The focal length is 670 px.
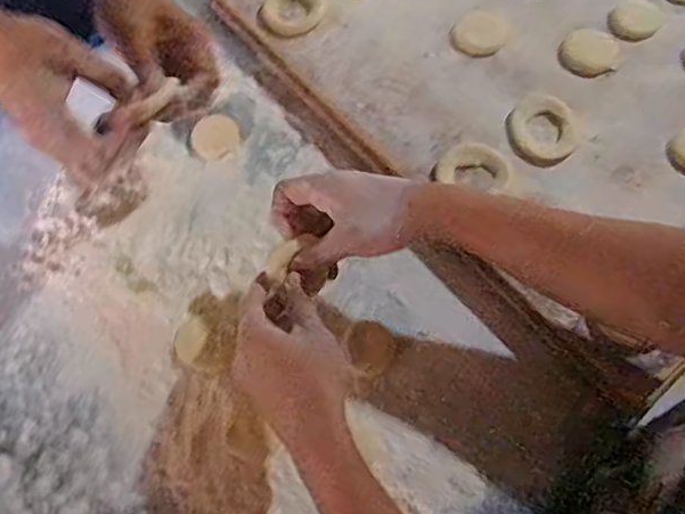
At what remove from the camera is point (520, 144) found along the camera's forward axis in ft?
2.072

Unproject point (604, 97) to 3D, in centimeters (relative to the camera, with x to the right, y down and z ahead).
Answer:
(25.7, -15.7, 65.4)

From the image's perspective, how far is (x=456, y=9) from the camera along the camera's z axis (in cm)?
70.0

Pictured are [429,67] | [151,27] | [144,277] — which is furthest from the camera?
[429,67]

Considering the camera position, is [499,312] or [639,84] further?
[639,84]

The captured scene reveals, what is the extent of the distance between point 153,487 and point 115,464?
0.038 metres

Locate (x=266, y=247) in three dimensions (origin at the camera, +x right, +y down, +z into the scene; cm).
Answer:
(-7.2, -0.9, 62.9)

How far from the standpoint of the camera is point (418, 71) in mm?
670

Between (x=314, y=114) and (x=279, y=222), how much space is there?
0.611ft

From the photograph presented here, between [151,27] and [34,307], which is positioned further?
[34,307]

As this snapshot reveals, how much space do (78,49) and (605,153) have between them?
1.548 feet

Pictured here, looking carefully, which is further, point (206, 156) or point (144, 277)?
point (206, 156)

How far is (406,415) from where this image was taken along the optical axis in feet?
1.847

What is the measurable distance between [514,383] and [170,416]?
0.293 metres

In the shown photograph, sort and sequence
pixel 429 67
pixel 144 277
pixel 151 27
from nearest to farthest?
pixel 151 27
pixel 144 277
pixel 429 67

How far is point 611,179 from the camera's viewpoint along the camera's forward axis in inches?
24.47

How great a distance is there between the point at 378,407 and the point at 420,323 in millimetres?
85

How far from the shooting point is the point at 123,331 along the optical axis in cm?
58.4

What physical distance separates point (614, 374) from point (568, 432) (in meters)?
0.062

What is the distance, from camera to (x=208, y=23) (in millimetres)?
741

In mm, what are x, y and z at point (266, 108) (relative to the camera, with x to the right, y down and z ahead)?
(-80, -156, 698)

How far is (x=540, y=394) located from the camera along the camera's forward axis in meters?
0.566

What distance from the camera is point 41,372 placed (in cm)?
58.3
